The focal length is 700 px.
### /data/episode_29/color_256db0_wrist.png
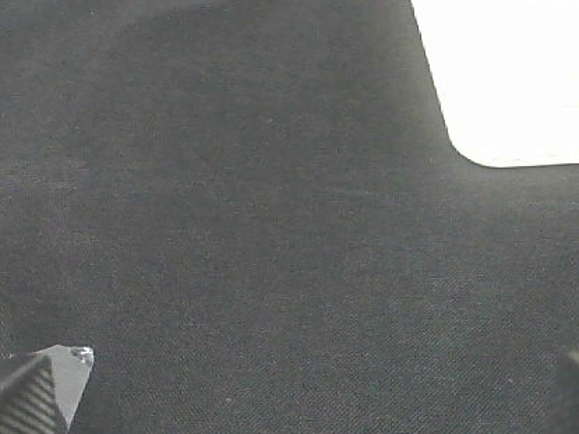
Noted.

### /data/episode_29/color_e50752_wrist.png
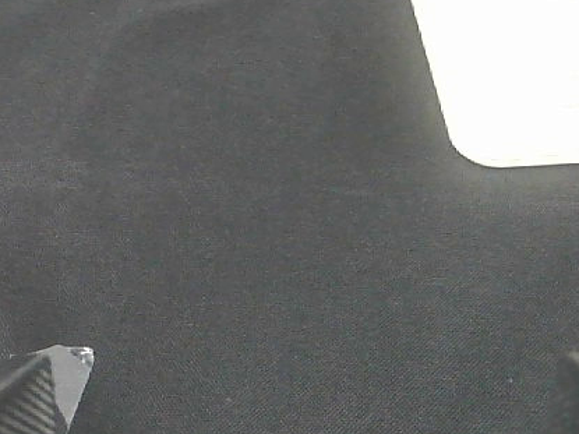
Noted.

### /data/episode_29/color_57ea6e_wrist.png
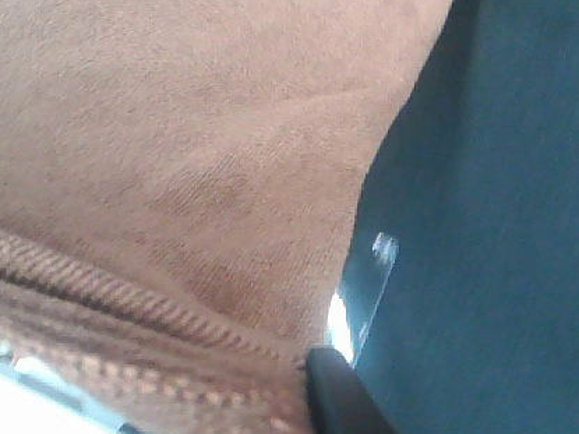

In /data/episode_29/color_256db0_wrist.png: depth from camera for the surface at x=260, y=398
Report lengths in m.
0.379 metres
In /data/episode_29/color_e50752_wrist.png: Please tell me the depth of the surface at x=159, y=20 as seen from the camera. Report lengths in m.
0.593 metres
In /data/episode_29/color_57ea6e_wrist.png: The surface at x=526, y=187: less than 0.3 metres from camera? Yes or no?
No
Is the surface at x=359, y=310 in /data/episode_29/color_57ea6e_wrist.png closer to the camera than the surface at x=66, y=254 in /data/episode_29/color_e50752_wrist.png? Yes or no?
Yes
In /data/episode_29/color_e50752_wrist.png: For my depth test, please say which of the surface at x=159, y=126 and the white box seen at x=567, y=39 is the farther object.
The surface at x=159, y=126
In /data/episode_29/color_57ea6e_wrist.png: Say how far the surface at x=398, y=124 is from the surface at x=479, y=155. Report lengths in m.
0.046 metres
